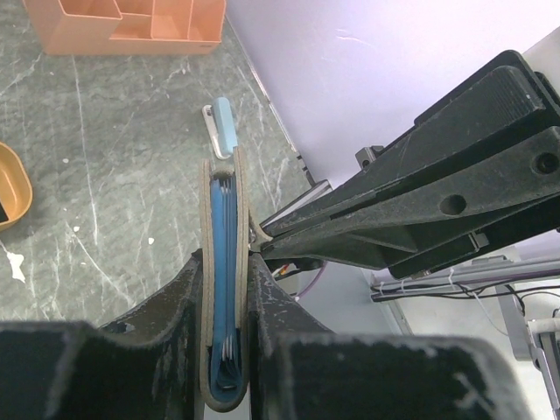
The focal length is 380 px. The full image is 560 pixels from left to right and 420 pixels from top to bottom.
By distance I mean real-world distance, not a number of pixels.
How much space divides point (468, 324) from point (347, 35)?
65.9 centimetres

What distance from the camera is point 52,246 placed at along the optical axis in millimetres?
444

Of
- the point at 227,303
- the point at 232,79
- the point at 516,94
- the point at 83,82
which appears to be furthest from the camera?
the point at 232,79

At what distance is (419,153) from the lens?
0.526 ft

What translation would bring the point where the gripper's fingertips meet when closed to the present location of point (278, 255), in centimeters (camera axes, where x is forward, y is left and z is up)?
(2.1, -1.8, -0.2)

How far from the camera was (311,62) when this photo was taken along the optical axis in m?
0.829

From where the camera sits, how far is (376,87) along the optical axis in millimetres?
777

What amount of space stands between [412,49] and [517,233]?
0.636 m

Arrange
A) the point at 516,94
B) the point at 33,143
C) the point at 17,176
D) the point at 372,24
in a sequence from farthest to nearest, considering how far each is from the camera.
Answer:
1. the point at 372,24
2. the point at 33,143
3. the point at 17,176
4. the point at 516,94

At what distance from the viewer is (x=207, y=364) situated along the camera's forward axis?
0.096 metres

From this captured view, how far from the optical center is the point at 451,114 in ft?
0.517

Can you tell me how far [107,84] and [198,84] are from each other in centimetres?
18.6

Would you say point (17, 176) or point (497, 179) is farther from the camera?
point (17, 176)

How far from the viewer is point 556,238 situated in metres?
0.721

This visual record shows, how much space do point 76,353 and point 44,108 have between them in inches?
22.11

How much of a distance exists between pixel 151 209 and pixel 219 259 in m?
0.485

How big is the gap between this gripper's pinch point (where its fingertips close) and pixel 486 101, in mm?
115

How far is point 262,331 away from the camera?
74 millimetres

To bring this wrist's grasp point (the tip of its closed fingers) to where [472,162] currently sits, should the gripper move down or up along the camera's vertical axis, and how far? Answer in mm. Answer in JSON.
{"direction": "up", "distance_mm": 37}

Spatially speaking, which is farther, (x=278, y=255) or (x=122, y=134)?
(x=122, y=134)

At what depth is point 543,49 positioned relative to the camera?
0.160 meters

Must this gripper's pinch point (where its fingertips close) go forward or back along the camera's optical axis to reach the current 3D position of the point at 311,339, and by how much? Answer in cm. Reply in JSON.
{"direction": "back", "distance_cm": 11.5}

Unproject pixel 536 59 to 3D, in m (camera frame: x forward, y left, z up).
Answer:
(0.162, -0.104, 0.061)

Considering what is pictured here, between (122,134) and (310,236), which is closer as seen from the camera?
(310,236)

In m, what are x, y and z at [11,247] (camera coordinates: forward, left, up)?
(0.413, 0.313, -0.043)

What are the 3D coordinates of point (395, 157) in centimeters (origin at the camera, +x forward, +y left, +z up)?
(16.3, -4.8, 2.2)

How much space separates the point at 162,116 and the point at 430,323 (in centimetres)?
74.6
